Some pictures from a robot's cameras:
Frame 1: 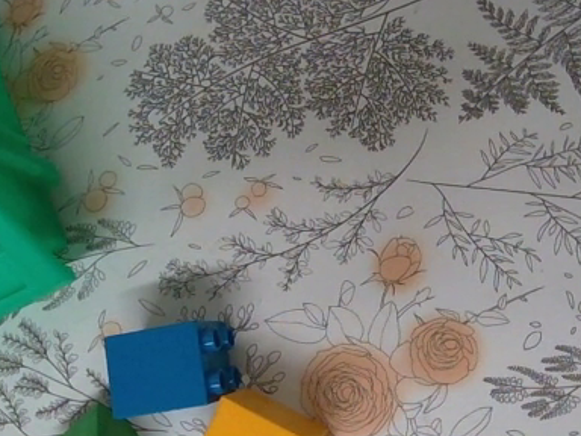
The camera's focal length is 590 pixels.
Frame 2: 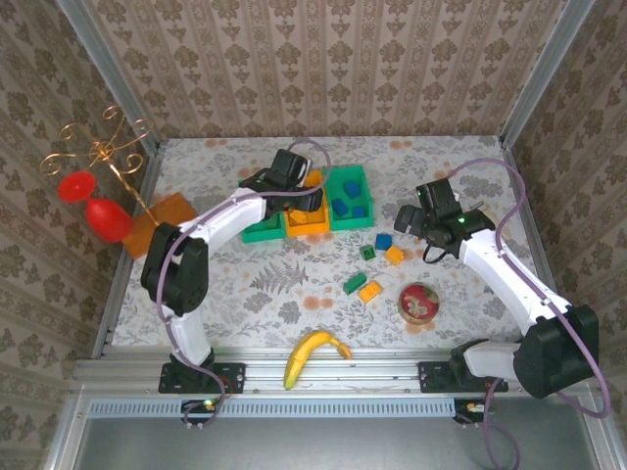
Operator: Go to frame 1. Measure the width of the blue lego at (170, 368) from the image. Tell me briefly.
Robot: 3 cm, roughly.
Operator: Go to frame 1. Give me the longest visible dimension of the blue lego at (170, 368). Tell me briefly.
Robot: Maybe 5 cm.
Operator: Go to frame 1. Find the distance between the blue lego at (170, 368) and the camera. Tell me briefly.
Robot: Approximately 22 cm.
